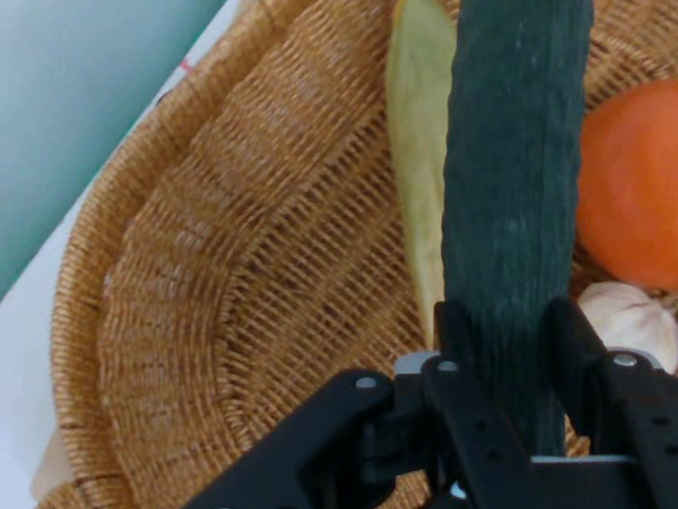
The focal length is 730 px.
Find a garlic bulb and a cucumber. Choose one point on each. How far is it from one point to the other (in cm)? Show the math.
Garlic bulb: at (627, 320), depth: about 29.9 cm
Cucumber: at (517, 102), depth: about 17.9 cm
Difference across the image: about 9.1 cm
Depth difference = 29.9 - 17.9 = 12.0 cm
Distance = sqrt(difference across the image^2 + depth difference^2) = sqrt(9.1^2 + 12.0^2) = 15.1 cm
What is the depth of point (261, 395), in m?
0.344
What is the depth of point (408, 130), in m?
0.313
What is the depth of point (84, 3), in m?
0.390
